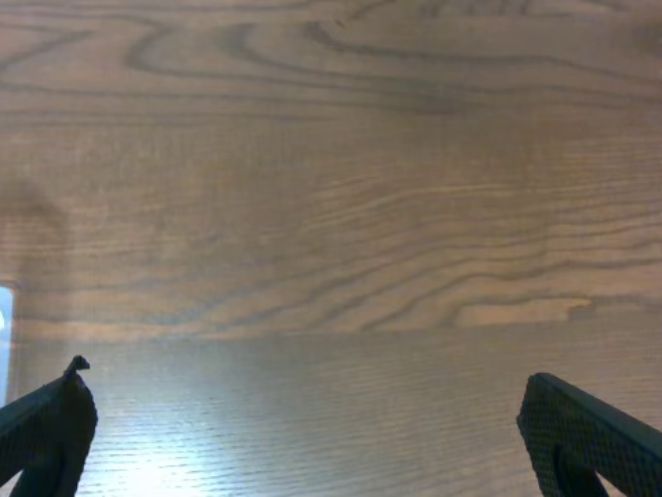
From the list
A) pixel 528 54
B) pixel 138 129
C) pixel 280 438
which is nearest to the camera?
pixel 280 438

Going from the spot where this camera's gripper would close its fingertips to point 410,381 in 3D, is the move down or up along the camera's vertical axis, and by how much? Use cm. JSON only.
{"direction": "down", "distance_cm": 7.9}

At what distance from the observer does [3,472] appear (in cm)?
6.8

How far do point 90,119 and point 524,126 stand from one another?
0.399 m

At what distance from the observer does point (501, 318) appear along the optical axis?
1.304 feet

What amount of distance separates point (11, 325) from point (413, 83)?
16.43 inches

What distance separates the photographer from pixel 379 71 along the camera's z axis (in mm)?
418

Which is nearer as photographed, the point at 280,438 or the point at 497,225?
the point at 280,438

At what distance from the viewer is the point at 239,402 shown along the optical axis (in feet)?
1.226

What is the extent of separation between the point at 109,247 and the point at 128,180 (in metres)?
0.063

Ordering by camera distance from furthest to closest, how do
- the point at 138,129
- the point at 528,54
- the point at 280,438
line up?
the point at 528,54 → the point at 138,129 → the point at 280,438

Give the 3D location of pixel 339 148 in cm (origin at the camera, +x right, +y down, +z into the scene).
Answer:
(0.8, -9.1, 40.6)

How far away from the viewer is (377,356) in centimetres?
38.6

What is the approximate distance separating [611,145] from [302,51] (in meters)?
0.298

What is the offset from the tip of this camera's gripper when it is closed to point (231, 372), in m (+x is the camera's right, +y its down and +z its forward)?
(-0.079, 0.070, 0.281)

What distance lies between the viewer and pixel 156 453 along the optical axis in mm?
364

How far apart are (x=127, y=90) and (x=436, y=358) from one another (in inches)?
14.44

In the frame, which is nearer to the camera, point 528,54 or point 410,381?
point 410,381

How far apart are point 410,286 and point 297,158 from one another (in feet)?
0.498

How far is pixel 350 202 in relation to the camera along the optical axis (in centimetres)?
40.1

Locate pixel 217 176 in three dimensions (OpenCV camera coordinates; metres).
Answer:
(-0.102, -0.065, 0.396)

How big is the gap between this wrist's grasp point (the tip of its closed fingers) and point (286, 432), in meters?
0.305

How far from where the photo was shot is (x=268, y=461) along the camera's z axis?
36.9 centimetres

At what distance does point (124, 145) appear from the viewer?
394mm

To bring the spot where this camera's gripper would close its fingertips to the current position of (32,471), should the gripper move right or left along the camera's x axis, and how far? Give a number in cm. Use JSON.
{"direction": "left", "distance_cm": 5.0}

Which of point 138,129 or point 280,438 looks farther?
point 138,129

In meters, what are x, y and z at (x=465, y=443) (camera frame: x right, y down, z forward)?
(0.112, 0.164, 0.382)
